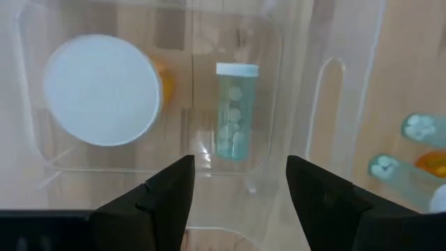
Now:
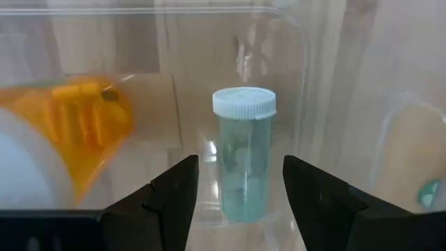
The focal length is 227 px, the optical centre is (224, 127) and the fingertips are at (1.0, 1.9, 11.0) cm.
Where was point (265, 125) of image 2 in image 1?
[250, 82]
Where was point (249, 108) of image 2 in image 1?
[240, 68]
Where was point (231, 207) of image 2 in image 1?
[221, 150]
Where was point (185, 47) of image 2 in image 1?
[202, 34]
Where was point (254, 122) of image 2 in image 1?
[242, 78]
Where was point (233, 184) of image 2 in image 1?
[225, 134]
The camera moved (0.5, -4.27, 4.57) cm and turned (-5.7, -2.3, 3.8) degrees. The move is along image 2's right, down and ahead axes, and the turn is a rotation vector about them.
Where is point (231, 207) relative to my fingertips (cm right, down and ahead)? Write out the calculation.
In image 1: (221, 150)
Lens distortion: small
Without the rotation = (221, 150) rotated by (5.7, 2.3, -3.8) degrees = (231, 127)
Parallax in y = 127 - 207 = -80 px
Pixels from centre = 127 - 127 = 0 px
Depth = (focal length * move down - pixels from centre * move ahead) / parallax = (227 * (-4.27) - 0 * 4.57) / (-80) = (-969.29 - 0) / (-80) = -969.29 / (-80) = 12.1 cm
Right of the camera = (x - centre x) * depth / focal length = (231 - 224) * 12.1 / 227 = 0.4 cm
Down from the camera = (y - centre y) * depth / focal length = (207 - 127) * 12.1 / 227 = 4.3 cm
From the fingertips = (right, down, depth) - fingertips = (0.4, 4.3, 12.1) - (1.0, 1.9, 11.0) = (-0.6, 2.4, 1.1) cm
Is that point where the fingertips would close? no
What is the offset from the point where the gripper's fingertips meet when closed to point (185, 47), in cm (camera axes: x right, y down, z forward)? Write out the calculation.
In image 1: (202, 34)
Lens distortion: small
Without the rotation = (202, 34) rotated by (5.7, 2.3, -3.8) degrees = (203, 8)
Parallax in y = 8 - 47 = -39 px
Pixels from centre = 8 - 127 = -119 px
Depth = (focal length * move down - pixels from centre * move ahead) / parallax = (227 * (-4.27) - (-119) * 4.57) / (-39) = (-969.29 - (-543.83)) / (-39) = -425.46 / (-39) = 10.9 cm
Right of the camera = (x - centre x) * depth / focal length = (185 - 224) * 10.9 / 227 = -1.9 cm
Down from the camera = (y - centre y) * depth / focal length = (47 - 127) * 10.9 / 227 = -3.8 cm
From the fingertips = (right, down, depth) - fingertips = (-1.9, -3.8, 10.9) - (1.0, 1.9, 11.0) = (-2.9, -5.7, -0.1) cm
Is that point where the fingertips would close? no
